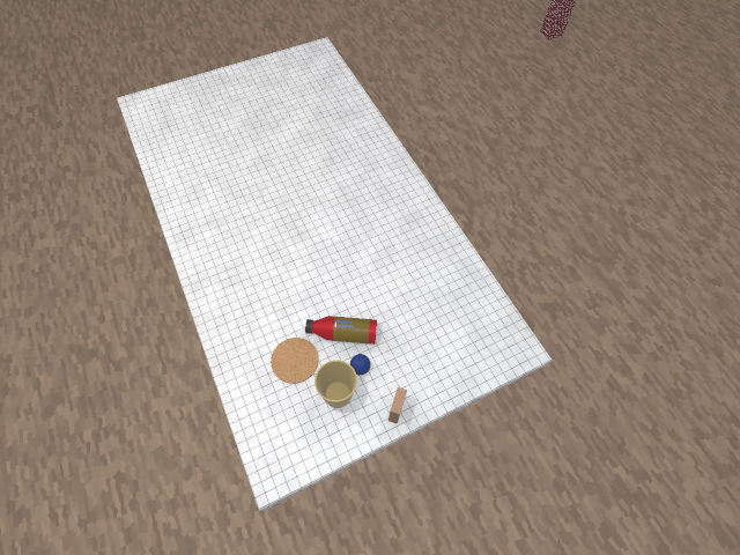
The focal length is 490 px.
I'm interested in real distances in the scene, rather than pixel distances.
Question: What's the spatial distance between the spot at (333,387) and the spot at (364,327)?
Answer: 13.7 cm

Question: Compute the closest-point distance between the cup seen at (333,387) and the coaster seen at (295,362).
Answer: 3.9 cm

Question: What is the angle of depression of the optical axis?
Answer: 61 degrees

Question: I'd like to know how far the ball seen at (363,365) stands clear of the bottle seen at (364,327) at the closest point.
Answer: 2.5 cm

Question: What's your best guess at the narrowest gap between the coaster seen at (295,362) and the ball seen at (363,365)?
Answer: 6.9 cm

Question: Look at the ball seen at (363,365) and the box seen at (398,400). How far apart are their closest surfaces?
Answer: 7.4 cm

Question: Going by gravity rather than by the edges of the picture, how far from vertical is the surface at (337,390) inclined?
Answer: 89 degrees

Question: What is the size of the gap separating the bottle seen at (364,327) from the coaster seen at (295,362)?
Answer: 1.5 cm

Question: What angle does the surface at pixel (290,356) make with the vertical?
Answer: 90 degrees

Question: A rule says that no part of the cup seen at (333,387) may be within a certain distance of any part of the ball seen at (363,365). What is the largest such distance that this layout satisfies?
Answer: 2.0 cm

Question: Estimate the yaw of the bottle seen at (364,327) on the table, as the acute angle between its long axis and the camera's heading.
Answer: 87 degrees

